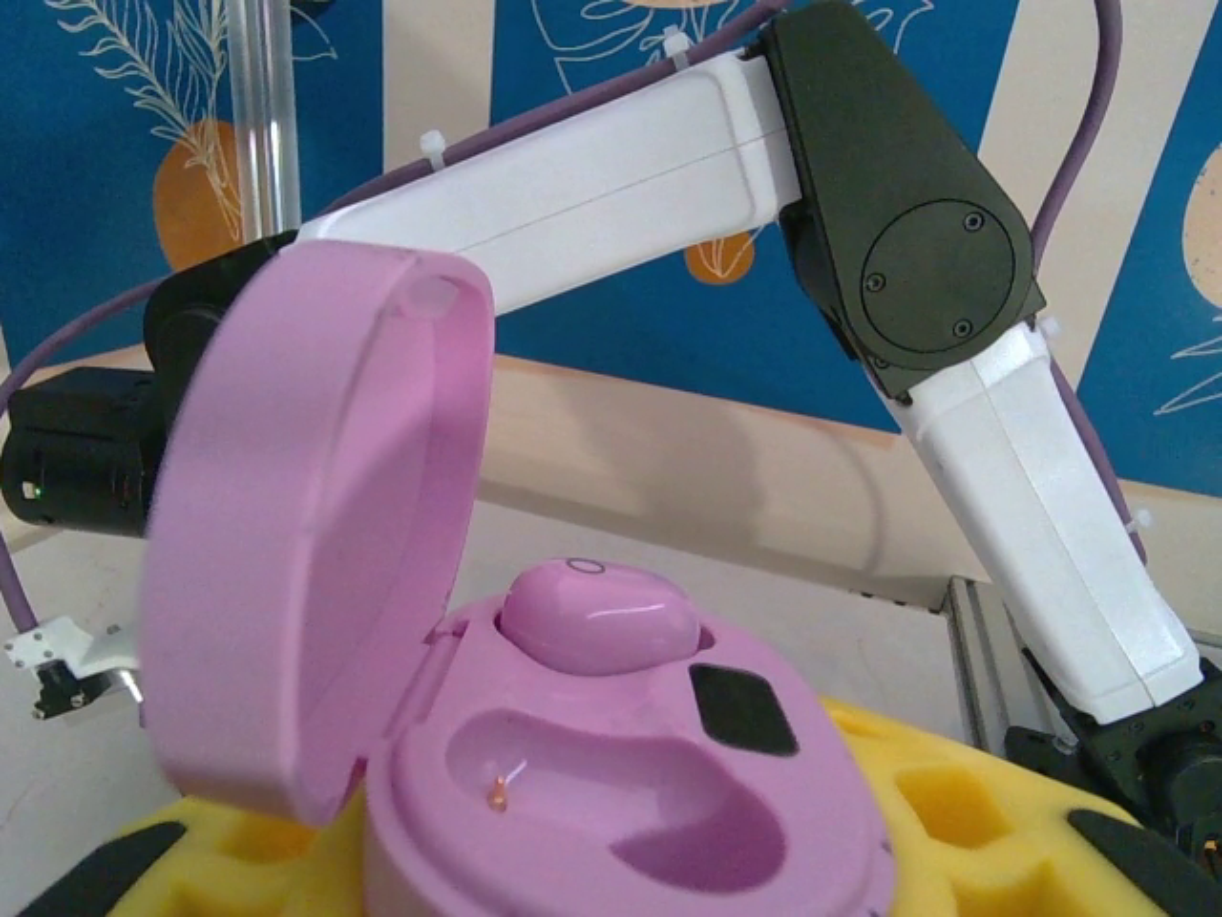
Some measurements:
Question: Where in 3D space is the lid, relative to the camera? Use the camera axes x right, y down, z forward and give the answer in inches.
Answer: (-0.7, 0.0, 1.9)

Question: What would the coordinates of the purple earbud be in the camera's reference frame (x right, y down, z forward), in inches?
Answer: (-0.1, 0.6, 3.0)

